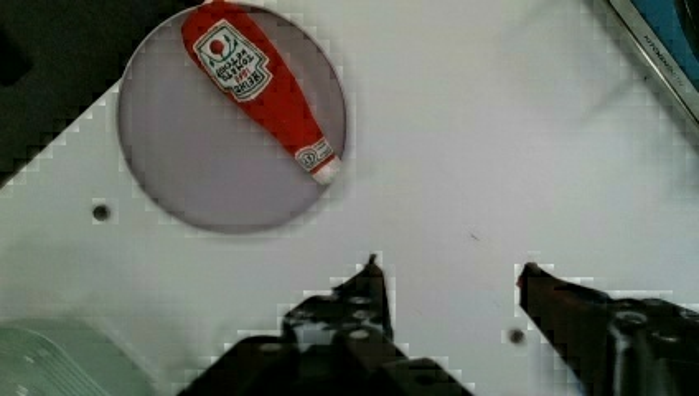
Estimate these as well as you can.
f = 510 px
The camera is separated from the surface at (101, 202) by 53.6 centimetres.
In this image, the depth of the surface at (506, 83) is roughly 54.4 centimetres.
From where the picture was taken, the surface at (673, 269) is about 53.7 centimetres away.
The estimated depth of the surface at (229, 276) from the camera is 53.1 centimetres.
